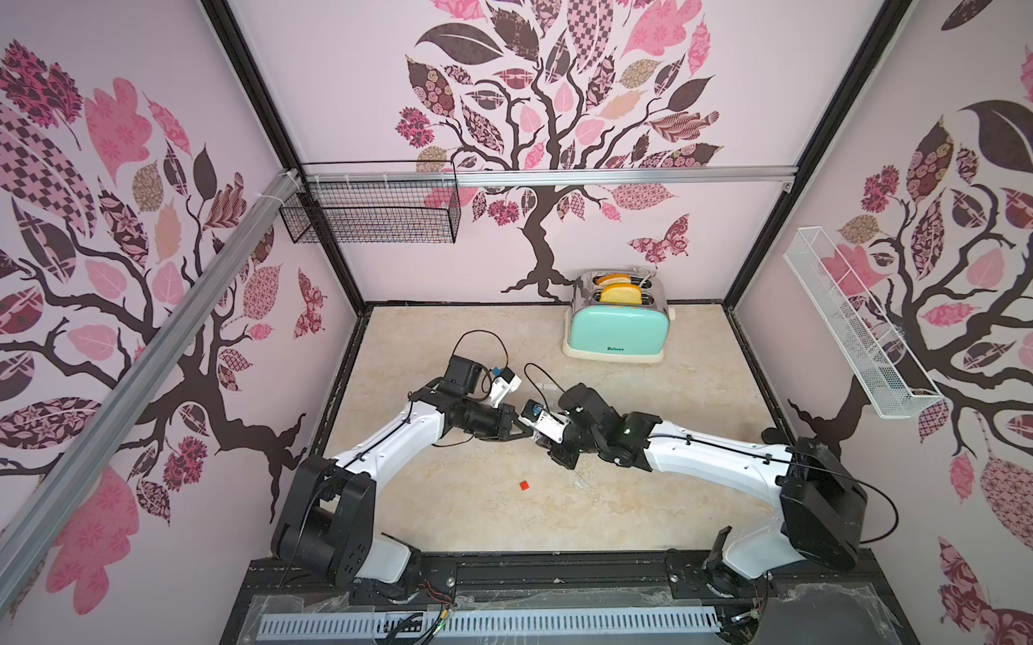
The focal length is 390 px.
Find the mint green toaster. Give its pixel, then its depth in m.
(613, 318), 0.983 m
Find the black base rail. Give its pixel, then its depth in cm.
(624, 585), 76.0 cm
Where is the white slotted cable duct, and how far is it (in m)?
(680, 618), 0.716 m
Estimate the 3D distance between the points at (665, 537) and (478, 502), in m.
0.40
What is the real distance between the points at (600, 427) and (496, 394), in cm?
24.2
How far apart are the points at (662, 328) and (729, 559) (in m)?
0.53
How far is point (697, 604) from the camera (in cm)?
72.4
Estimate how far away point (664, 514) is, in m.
0.83
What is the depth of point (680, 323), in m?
1.19
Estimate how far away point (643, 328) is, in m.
0.99
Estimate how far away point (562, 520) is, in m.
0.83
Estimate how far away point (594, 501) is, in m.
0.85
